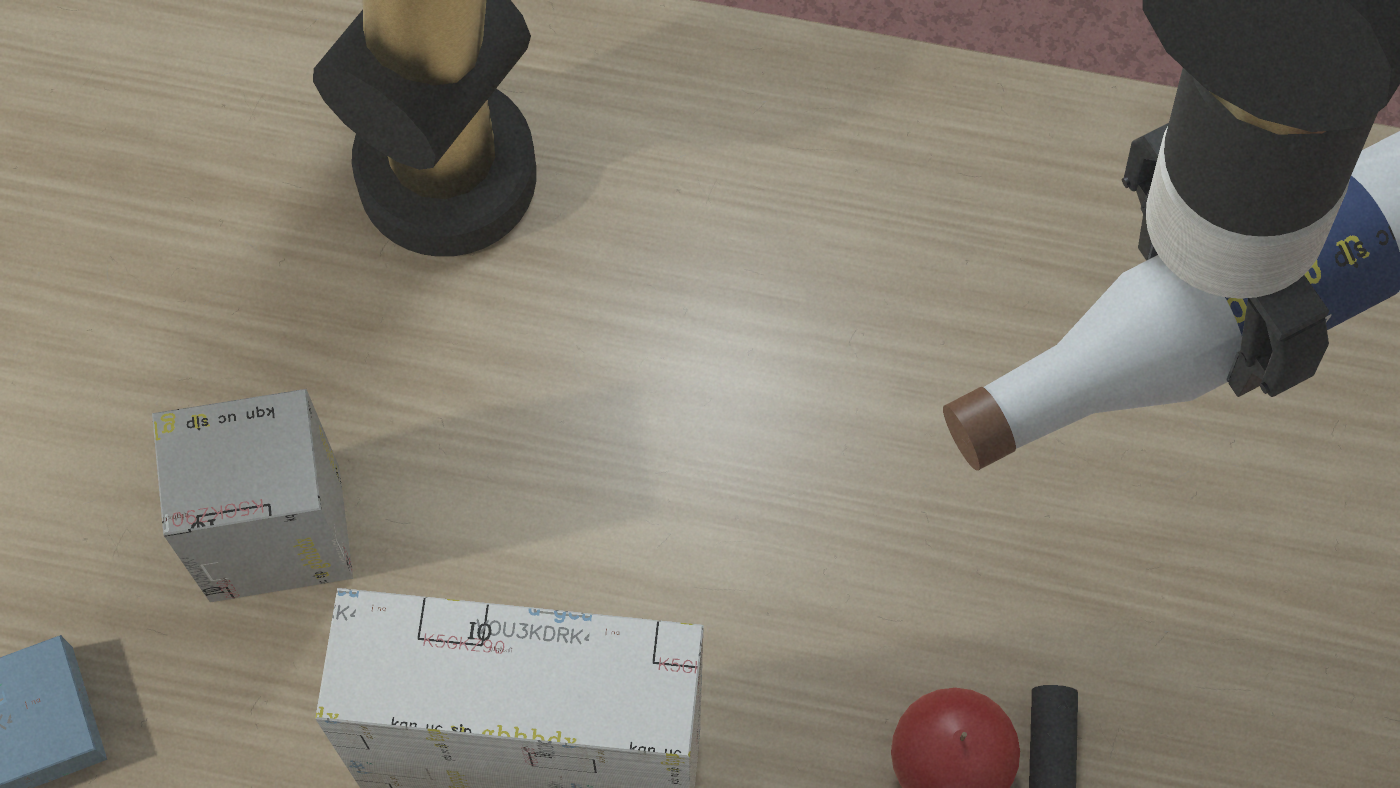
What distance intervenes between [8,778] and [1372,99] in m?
0.819

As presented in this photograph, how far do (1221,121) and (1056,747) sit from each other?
534 millimetres

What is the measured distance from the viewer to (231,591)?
1234 millimetres

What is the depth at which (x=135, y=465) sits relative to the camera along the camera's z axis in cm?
127.5

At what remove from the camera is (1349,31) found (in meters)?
0.635

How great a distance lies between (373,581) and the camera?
1.251 meters

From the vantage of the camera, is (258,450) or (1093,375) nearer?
(1093,375)

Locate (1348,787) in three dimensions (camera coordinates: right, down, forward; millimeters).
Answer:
(349, 212, 1212)

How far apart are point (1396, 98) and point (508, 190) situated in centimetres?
119.6

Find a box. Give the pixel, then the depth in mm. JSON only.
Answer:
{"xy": [252, 495], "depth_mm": 1140}

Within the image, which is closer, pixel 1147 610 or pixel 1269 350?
pixel 1269 350

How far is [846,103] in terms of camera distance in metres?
1.363

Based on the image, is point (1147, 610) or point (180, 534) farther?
point (1147, 610)

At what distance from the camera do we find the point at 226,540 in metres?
1.156

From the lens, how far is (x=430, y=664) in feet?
3.299

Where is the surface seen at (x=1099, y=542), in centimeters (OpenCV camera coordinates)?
(22.4, 8.3, 126.2)

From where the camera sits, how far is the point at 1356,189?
3.017 feet

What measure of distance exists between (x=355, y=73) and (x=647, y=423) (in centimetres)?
26.5
